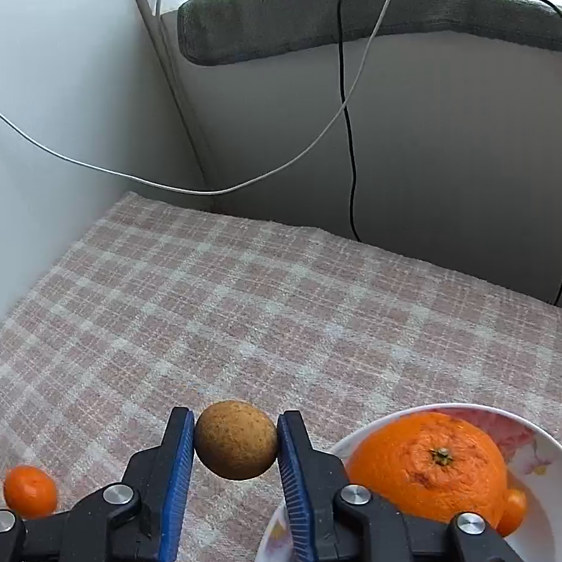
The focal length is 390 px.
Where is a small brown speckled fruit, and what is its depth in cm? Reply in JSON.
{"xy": [236, 437], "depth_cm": 10.7}
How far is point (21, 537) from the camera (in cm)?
6.2
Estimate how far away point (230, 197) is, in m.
0.540
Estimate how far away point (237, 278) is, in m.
0.310
